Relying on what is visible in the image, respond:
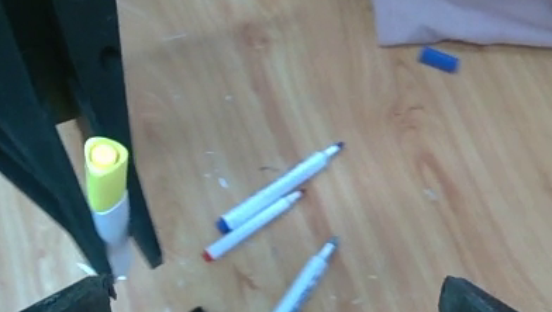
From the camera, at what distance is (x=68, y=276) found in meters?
0.420

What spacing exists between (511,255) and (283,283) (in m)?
0.165

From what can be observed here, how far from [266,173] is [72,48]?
254 mm

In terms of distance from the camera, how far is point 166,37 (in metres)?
0.497

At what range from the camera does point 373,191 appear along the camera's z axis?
17.46 inches

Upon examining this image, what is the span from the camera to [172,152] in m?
0.457

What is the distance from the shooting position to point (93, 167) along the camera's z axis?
0.585 feet

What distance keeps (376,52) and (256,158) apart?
0.131 metres

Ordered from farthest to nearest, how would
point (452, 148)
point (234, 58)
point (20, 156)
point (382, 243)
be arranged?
1. point (234, 58)
2. point (452, 148)
3. point (382, 243)
4. point (20, 156)

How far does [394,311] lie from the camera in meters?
0.408

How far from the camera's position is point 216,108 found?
1.547 ft

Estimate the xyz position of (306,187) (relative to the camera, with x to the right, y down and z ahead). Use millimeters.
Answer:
(23, 24, 445)

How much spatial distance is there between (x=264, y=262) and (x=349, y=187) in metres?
0.084

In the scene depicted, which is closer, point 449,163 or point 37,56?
point 37,56

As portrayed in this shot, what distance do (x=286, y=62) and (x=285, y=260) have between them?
0.161 metres

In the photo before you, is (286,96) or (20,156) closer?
(20,156)

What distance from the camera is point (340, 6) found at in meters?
0.509

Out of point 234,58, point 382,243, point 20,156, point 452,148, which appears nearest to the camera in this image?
point 20,156

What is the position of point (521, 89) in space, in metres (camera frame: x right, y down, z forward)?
(0.194, -0.052, 0.476)

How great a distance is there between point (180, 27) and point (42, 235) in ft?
0.641

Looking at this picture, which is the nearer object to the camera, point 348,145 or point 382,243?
point 382,243

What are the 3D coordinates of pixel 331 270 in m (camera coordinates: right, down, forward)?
(0.039, 0.081, 0.420)

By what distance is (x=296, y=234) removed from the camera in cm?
43.1
